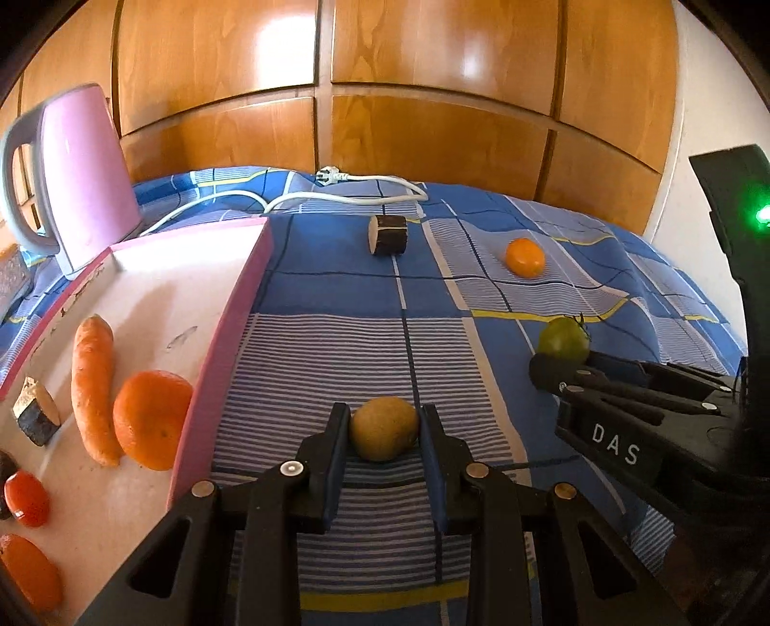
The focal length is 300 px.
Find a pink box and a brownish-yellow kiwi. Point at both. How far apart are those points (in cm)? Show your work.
Pink box: at (219, 346), depth ≈ 11.7 cm
Brownish-yellow kiwi: at (384, 429), depth ≈ 10.4 cm
Offset in the image plane ≈ 7.8 cm
Depth offset = 11.7 - 10.4 = 1.3 cm
Straight-line distance = √(offset in the image plane² + depth offset²) = √(7.8² + 1.3²) = 7.9 cm
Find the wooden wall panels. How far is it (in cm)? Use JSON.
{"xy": [433, 96], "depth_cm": 32.8}
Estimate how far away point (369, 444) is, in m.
0.10
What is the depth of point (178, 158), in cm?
33.3
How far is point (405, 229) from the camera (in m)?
0.23
